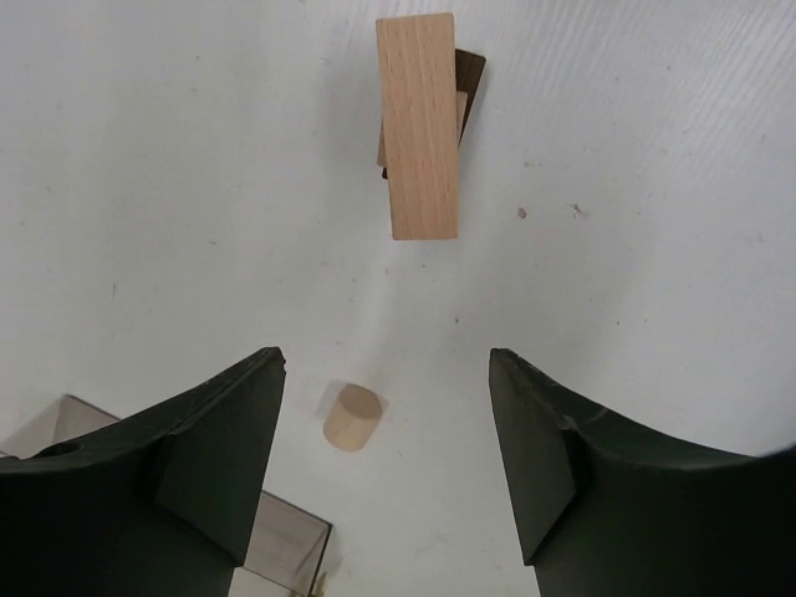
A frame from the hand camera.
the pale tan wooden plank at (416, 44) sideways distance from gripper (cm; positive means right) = 1.1
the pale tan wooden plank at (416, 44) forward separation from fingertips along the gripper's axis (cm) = 8.2
